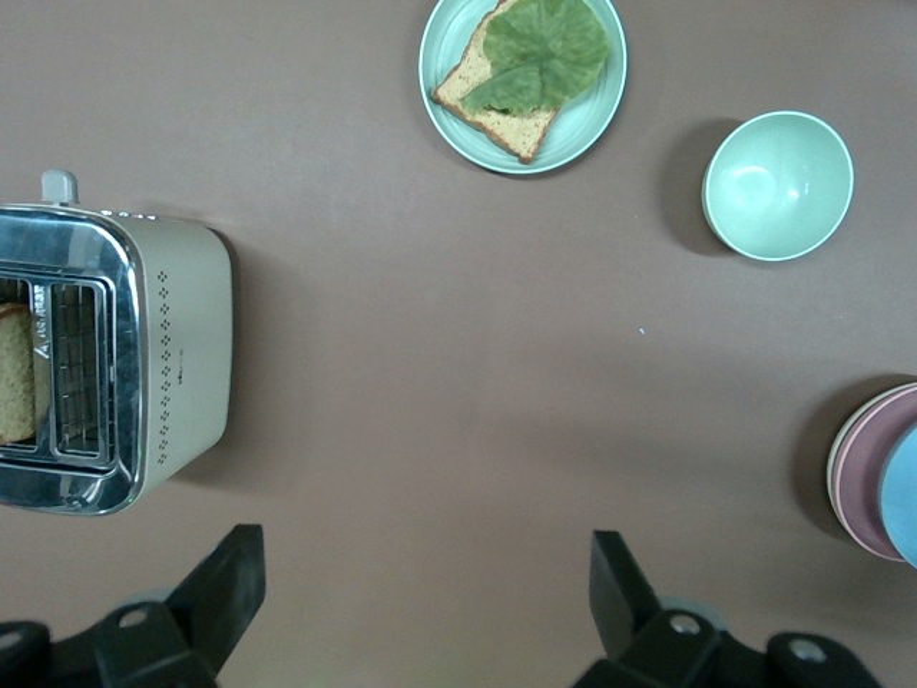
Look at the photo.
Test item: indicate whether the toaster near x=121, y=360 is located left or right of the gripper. Should be left.
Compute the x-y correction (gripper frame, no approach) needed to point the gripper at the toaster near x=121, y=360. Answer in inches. Go 10.2 in left and 1.2 in up.
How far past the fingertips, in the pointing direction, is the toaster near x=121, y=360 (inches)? Still 10.7 in.
